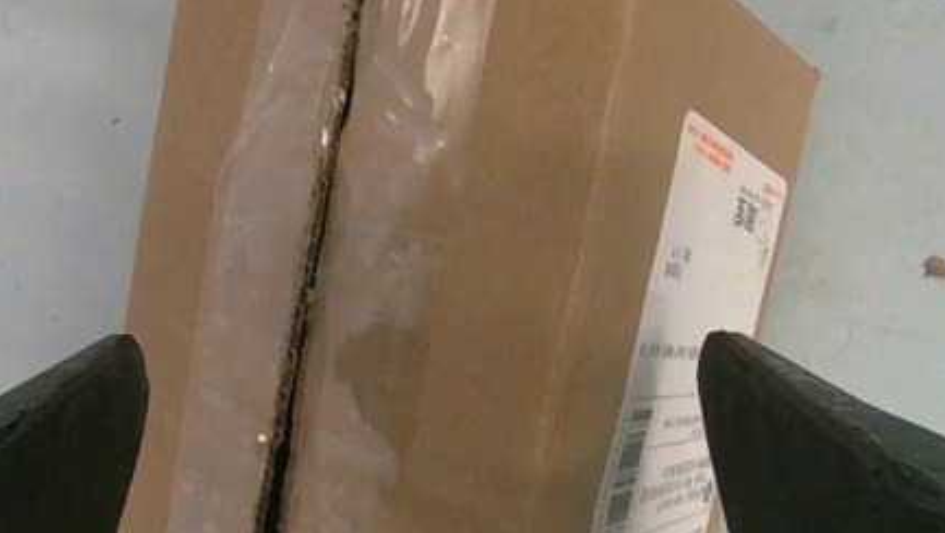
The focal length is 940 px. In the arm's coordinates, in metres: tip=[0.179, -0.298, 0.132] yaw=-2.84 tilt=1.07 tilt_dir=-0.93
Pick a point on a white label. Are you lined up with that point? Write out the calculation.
White label: pixel (721, 217)
Going straight down, the gripper lands at: (432, 351)
Gap right in the picture ≈ 0.033 m
Gap up in the picture ≈ 0.025 m
Picture right, in the arm's axes = (cos(yaw), sin(yaw)) = (cos(-2.84), sin(-2.84)) = (-0.955, -0.297)
Picture up, in the arm's axes = (-sin(yaw), cos(yaw)) = (0.297, -0.955)
Move = gap right × picture right + gap up × picture up = 0.033 × (-0.955, -0.297) + 0.025 × (0.297, -0.955) = (-0.024, -0.034) m
New position = tip + move = (0.179, -0.298) + (-0.024, -0.034) = (0.155, -0.332) m
Length of the move = √((-0.024)² + (-0.034)²) = 0.042 m
Lined up (within 0.02 m)? 0.042 ≥ 0.02, so no
